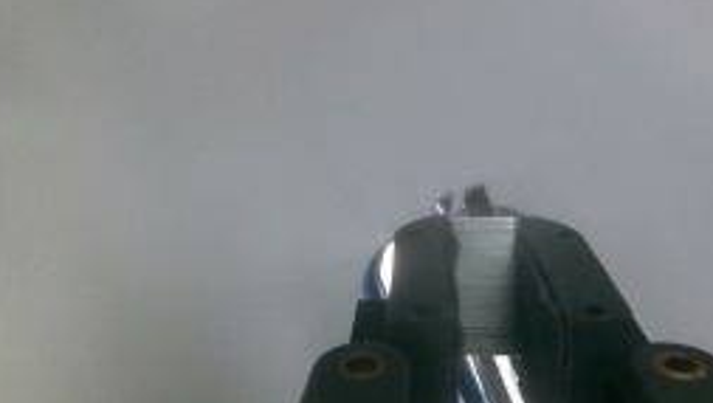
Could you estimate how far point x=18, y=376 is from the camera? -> Roughly 18.8 cm.
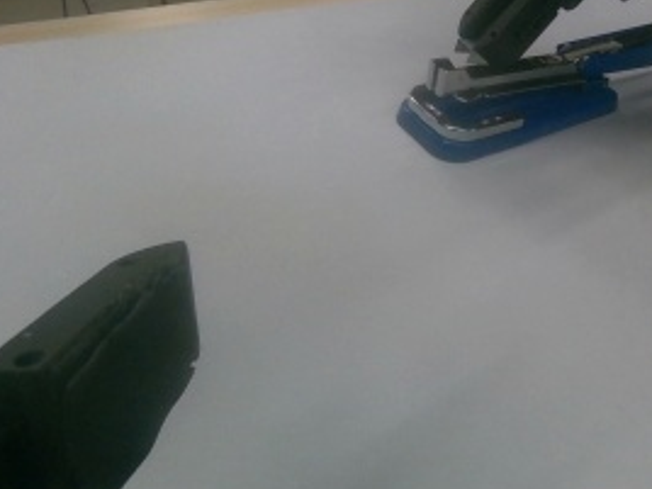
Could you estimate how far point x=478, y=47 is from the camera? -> Roughly 25.6 cm.
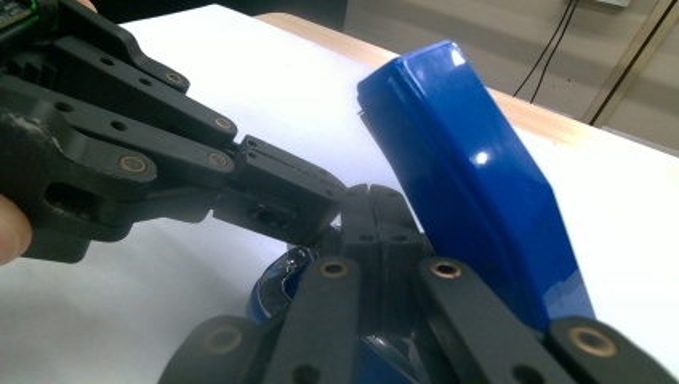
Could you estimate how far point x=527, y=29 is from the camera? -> Roughly 110.1 cm.
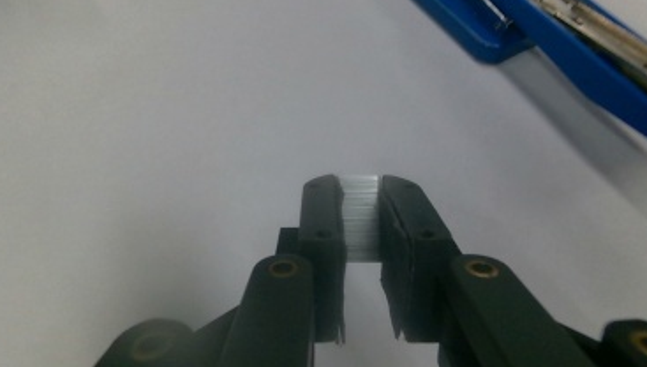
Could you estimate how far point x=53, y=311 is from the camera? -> Roughly 15.3 cm.
